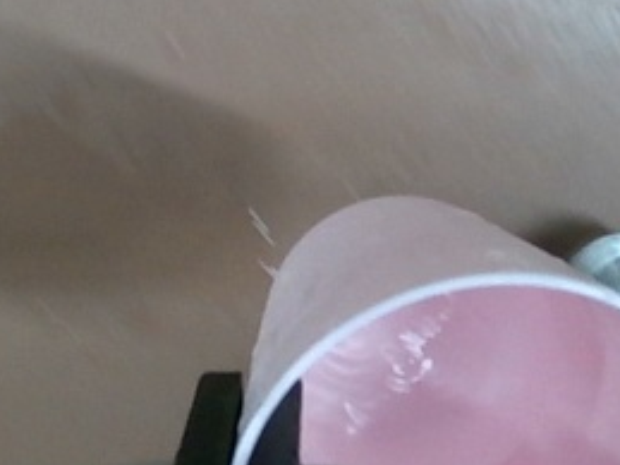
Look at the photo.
Query: What distance is point [1, 135] from the camera at? No need to be exact.
Result: Approximately 27cm
Query: Of the two, point [523, 317] and point [20, 116], which one is farther back?
Result: Point [20, 116]
Query: Depth estimate for point [13, 312], please. No need to be exact.
Result: Approximately 29cm
Query: Depth reading at point [530, 99]? No need to be exact.
Result: Approximately 29cm
Query: How far is point [99, 8] located from point [530, 99]? No need to be exact.
Result: Approximately 13cm
Query: depth from camera for point [99, 8]
No need to be exact.
Result: Approximately 26cm
Query: Need depth of point [278, 252] from the camera. No need to be exact.
Result: Approximately 29cm
